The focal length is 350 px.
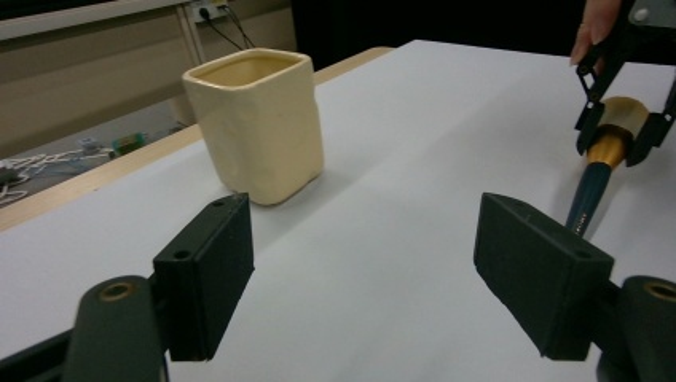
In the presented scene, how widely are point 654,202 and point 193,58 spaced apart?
167.9 cm

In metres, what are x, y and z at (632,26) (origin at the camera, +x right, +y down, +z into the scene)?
(0.197, -0.111, 0.230)

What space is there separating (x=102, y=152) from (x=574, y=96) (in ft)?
7.21

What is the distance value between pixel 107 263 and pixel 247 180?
123 mm

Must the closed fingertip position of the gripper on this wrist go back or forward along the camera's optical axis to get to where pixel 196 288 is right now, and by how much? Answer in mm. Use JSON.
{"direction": "back", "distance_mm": 46}

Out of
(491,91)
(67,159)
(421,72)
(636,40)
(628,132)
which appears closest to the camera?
(636,40)

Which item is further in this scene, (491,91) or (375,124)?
(491,91)

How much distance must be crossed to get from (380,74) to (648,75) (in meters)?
0.35

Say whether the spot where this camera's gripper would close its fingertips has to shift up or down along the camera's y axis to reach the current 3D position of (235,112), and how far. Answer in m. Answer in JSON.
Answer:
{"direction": "up", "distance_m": 0.063}

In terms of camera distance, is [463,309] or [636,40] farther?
[636,40]

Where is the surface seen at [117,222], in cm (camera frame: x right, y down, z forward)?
(-19.5, 2.7, 30.4)

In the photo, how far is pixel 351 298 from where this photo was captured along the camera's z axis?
0.22 metres

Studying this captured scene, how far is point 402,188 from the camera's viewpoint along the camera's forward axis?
0.31 meters

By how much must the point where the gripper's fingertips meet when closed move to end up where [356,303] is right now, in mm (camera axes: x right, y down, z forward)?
(2, 62, 103)

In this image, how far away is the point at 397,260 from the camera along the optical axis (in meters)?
0.24

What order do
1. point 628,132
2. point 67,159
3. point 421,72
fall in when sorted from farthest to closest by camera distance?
point 67,159 → point 421,72 → point 628,132

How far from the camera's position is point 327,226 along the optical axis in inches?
10.82

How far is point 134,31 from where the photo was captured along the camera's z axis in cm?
135.2

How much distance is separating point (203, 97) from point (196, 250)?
0.21 metres

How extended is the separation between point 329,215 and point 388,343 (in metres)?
0.12

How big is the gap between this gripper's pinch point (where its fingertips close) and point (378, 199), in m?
0.18

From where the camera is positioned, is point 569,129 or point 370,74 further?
point 370,74

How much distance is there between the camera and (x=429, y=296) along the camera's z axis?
0.21 m

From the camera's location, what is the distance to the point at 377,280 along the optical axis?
229mm

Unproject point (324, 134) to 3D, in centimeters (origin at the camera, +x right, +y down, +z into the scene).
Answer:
(-1.6, -6.6, 40.1)

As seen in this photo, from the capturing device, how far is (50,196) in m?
0.38

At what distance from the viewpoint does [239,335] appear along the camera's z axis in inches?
8.07
